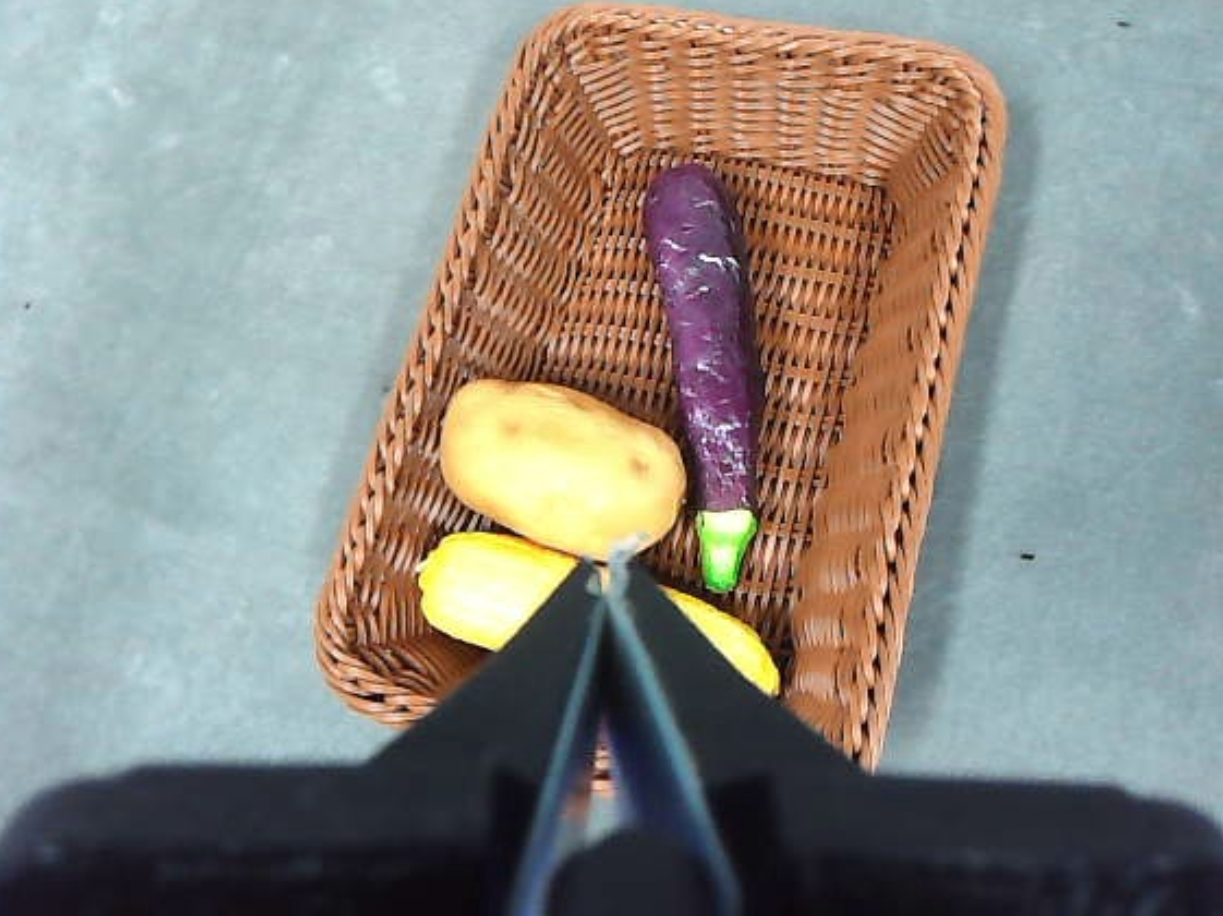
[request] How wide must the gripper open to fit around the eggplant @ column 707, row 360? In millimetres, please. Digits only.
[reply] 33
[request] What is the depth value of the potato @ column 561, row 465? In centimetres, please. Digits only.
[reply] 34.2
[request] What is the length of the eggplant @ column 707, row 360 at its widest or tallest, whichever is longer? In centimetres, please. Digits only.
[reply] 15.6
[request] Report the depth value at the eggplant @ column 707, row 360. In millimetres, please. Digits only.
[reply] 371
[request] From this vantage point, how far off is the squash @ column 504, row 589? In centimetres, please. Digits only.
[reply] 34.8
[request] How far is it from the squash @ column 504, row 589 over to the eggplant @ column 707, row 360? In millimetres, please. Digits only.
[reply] 113
